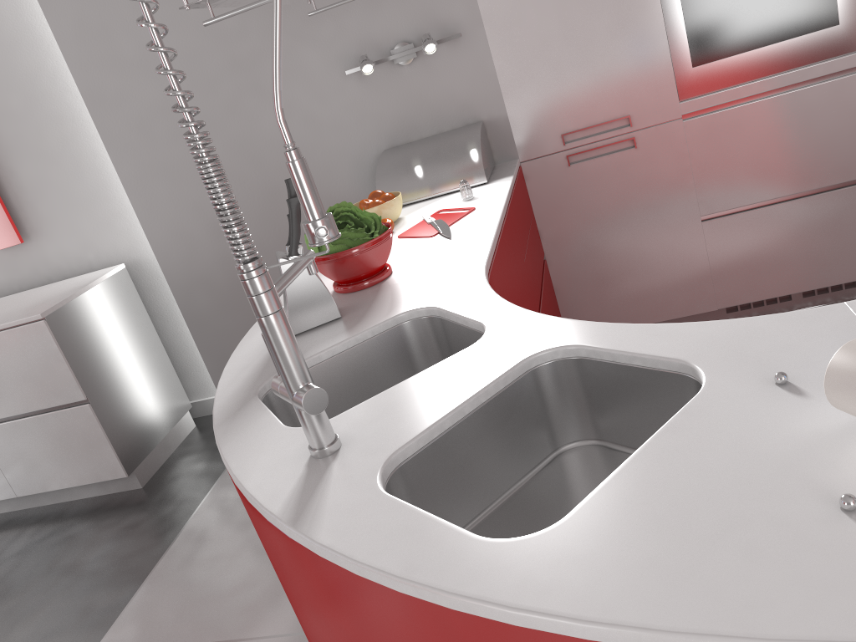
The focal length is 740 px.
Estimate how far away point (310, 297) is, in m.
1.644
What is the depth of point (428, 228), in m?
2.256
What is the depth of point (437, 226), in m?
2.200
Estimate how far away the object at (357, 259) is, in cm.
190.1
